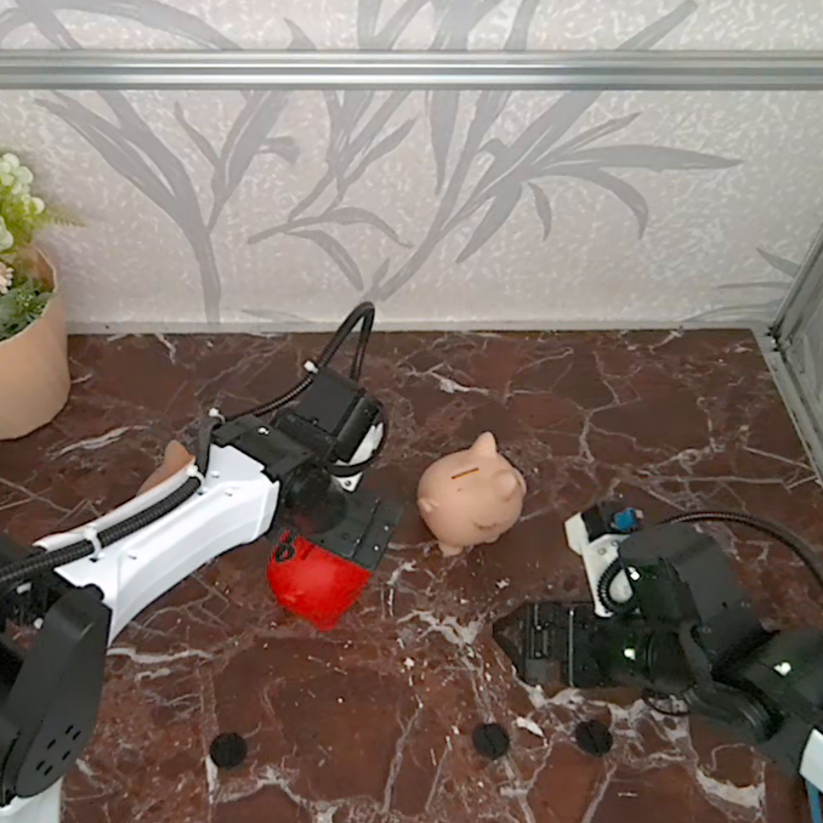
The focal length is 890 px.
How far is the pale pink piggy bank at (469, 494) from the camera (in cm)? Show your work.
Physical span ≈ 10.7 cm
Edges: (440, 454), (498, 535)
Span in pixels = √((498 - 440)² + (535 - 454)²) = 100 px
Depth = focal length × physical span / span in pixels = 890 × 10.7 / 100 = 95.2 cm
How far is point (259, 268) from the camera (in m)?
1.196
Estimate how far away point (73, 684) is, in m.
0.487
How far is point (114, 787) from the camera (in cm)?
84.8
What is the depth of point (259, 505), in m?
0.626
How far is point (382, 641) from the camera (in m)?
0.944
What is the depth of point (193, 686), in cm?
91.1
